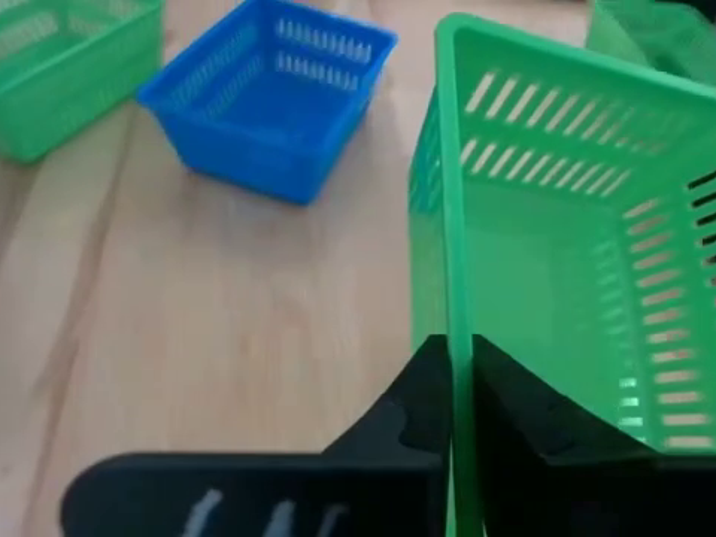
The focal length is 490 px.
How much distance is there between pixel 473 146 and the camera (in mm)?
164

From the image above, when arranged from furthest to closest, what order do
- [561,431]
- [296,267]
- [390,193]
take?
[390,193] > [296,267] > [561,431]

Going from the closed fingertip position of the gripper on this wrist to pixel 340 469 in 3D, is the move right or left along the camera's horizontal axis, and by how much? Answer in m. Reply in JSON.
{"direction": "left", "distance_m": 0.023}

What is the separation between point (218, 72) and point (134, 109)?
0.07 m

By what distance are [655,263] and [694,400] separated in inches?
1.97

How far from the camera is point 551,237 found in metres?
0.18

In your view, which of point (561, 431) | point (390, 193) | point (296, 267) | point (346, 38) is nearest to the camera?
point (561, 431)

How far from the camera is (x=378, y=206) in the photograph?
1.059 ft

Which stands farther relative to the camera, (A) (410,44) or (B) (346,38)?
(A) (410,44)

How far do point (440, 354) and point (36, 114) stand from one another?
307mm

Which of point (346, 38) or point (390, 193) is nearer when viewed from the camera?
point (390, 193)

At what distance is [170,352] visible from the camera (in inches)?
9.77

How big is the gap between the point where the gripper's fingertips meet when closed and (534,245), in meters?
0.09

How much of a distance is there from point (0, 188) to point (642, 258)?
34.3cm

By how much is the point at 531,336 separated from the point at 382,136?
9.60 inches

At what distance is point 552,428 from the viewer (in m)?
0.06

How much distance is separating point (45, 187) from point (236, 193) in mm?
109

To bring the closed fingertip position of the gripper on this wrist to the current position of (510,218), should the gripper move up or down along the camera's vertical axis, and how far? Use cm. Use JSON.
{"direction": "up", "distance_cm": 3.8}

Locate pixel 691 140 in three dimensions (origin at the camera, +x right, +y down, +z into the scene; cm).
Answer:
(11.6, -4.5, 15.7)

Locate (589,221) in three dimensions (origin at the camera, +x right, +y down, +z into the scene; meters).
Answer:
(0.092, -0.019, 0.183)

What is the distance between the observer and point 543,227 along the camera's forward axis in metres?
0.18

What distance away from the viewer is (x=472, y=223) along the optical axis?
6.73 inches

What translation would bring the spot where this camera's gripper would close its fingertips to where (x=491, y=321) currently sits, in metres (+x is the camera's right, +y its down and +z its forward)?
(0.024, -0.002, 0.053)

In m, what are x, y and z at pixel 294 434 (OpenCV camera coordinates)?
(-0.029, 0.077, 0.228)

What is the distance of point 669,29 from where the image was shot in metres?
0.46

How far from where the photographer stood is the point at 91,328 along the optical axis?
25.3 cm

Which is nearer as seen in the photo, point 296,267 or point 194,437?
point 194,437
